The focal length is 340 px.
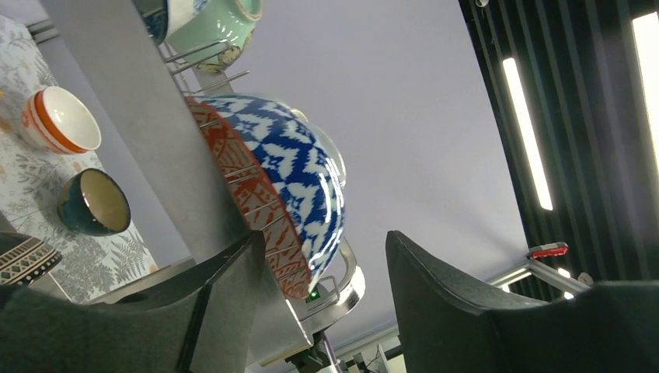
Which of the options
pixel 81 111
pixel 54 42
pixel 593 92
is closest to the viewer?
pixel 81 111

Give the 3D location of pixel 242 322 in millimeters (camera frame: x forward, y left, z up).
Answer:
(108, 29, -43)

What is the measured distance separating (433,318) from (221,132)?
0.101m

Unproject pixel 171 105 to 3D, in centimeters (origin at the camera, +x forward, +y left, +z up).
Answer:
(13.9, 6.7, 3.5)

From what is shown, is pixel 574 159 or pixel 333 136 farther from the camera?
pixel 574 159

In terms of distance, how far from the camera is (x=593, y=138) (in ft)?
6.334

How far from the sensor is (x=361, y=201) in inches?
34.85

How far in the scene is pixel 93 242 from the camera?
61.1cm

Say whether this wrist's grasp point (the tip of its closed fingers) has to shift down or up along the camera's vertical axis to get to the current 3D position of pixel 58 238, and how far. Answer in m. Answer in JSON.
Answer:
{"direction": "down", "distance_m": 0.060}

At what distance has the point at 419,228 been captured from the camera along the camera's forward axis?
0.917 m

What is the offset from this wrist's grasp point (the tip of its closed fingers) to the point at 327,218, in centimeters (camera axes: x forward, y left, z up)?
(-0.6, -0.1, 0.6)

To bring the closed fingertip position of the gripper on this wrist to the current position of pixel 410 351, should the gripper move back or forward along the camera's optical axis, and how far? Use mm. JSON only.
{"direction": "back", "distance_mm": 47}

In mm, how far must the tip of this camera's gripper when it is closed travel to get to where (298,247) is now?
20

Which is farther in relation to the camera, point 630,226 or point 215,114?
point 630,226

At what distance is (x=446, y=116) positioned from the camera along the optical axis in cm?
85.9

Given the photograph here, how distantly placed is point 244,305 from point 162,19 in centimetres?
12.0

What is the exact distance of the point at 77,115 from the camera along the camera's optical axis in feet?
1.989

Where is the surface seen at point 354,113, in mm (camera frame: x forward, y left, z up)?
(841, -59, 194)

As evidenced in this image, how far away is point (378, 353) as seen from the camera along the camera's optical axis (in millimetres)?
943

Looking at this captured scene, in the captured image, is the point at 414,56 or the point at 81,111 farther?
the point at 414,56

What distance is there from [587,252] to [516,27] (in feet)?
5.397

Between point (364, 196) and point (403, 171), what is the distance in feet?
0.397

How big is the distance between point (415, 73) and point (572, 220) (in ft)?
7.276

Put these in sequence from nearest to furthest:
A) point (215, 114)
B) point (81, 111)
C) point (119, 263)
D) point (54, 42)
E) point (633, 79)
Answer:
point (215, 114)
point (81, 111)
point (119, 263)
point (54, 42)
point (633, 79)

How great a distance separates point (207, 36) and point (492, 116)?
0.783 meters

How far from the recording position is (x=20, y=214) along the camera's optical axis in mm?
486

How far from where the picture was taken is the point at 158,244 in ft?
2.718
